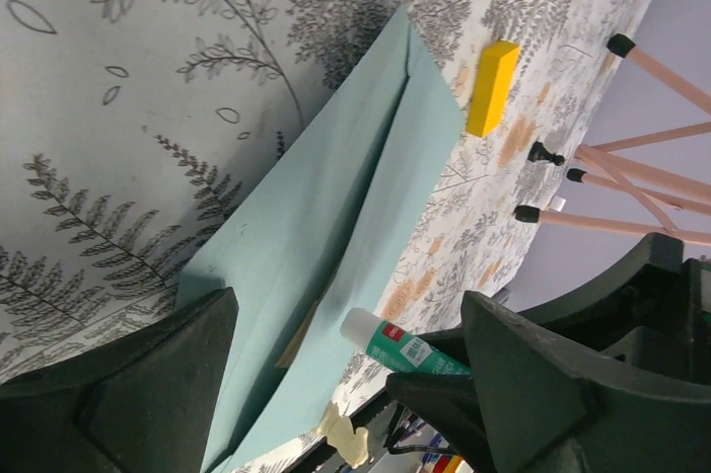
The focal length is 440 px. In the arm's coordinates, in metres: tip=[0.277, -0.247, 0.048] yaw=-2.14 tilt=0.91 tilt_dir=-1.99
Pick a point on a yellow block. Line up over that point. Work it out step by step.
Yellow block: at (497, 65)
Where the gripper would land: (268, 251)
Offset right in the image: about 0.165 m
Offset up in the image: about 0.026 m
Image right, in the arm's axes = (cos(yaw), sin(yaw)) = (cos(-2.14), sin(-2.14)) = (-0.539, -0.842)
Image up, in the arm's axes = (-sin(yaw), cos(yaw)) = (0.842, -0.539)
Move = offset right * image right + offset up * image up = 0.165 * (-0.539, -0.842) + 0.026 * (0.842, -0.539) = (-0.067, -0.153) m
Target = tip + move = (0.277, -0.247) + (-0.067, -0.153) = (0.210, -0.400) m
Distance to move = sqrt((-0.067)^2 + (-0.153)^2) = 0.167 m
Lined up already (within 0.02 m)? 0.167 >= 0.02, so no
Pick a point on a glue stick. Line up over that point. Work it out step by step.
Glue stick: at (405, 353)
Where the gripper would land: (268, 251)
Offset right in the image: about 0.027 m
Offset up in the image: about -0.053 m
Image right, in the arm's axes = (cos(yaw), sin(yaw)) = (cos(-2.14), sin(-2.14)) = (-0.539, -0.842)
Image up, in the arm's axes = (-sin(yaw), cos(yaw)) = (0.842, -0.539)
Move = offset right * image right + offset up * image up = 0.027 * (-0.539, -0.842) + (-0.053) * (0.842, -0.539) = (-0.059, 0.006) m
Target = tip + move = (0.277, -0.247) + (-0.059, 0.006) = (0.218, -0.241) m
Distance to move = sqrt((-0.059)^2 + 0.006^2) = 0.059 m
Lined up already (within 0.02 m)? 0.059 >= 0.02, so no
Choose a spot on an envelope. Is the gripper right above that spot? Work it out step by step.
Envelope: at (322, 225)
Where the gripper would land: (268, 251)
Offset right in the image: about 0.030 m
Offset up in the image: about -0.006 m, ignoring height (the point only appears above the landing spot because of the viewpoint)
Image right, in the arm's axes = (cos(yaw), sin(yaw)) = (cos(-2.14), sin(-2.14)) = (-0.539, -0.842)
Image up, in the arm's axes = (-sin(yaw), cos(yaw)) = (0.842, -0.539)
Move = offset right * image right + offset up * image up = 0.030 * (-0.539, -0.842) + (-0.006) * (0.842, -0.539) = (-0.021, -0.022) m
Target = tip + move = (0.277, -0.247) + (-0.021, -0.022) = (0.256, -0.269) m
Distance to move = sqrt((-0.021)^2 + (-0.022)^2) = 0.030 m
Lined up (within 0.02 m)? 0.030 >= 0.02, so no
